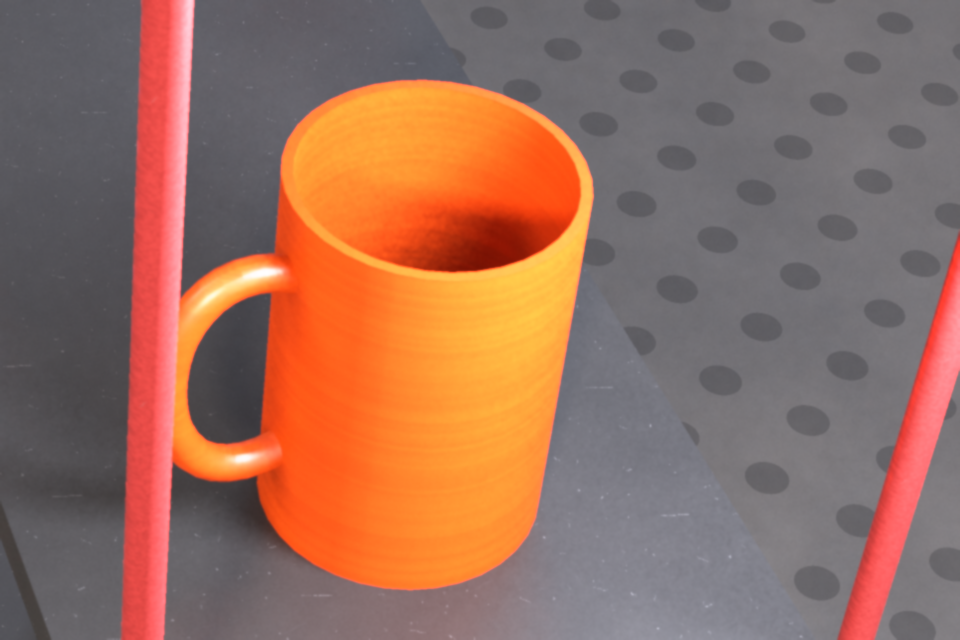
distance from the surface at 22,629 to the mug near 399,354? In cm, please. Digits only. 43.6
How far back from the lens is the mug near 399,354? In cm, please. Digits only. 68.2
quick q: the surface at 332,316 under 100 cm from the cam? yes
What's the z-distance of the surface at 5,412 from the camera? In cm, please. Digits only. 77.3
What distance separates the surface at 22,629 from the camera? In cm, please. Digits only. 107.1
